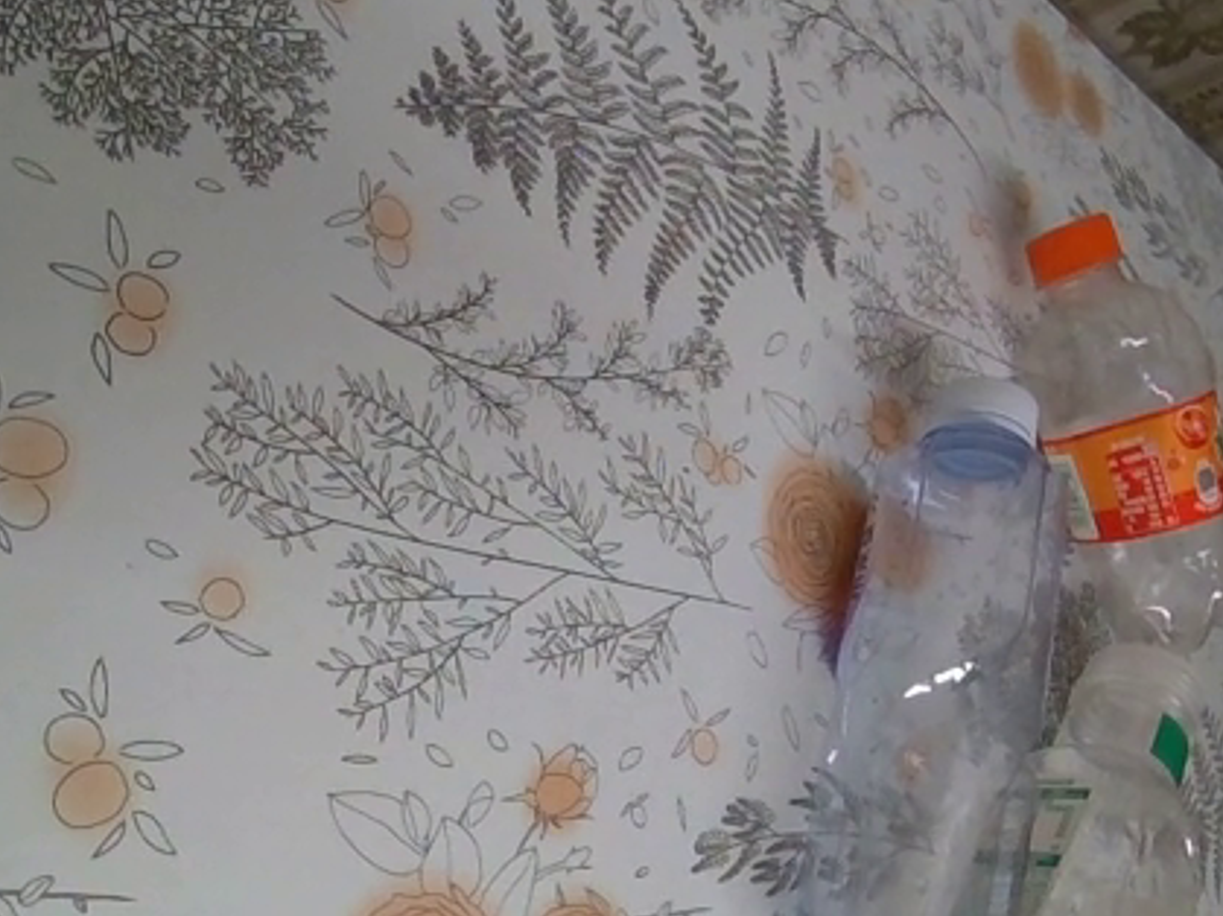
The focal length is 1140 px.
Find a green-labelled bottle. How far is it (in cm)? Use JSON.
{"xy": [1104, 899], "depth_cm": 31.6}
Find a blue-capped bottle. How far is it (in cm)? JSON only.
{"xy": [941, 695], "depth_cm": 31.3}
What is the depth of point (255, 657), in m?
0.219
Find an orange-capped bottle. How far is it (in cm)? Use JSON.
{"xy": [1125, 433], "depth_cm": 39.2}
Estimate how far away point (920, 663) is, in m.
0.315
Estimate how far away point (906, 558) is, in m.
0.324
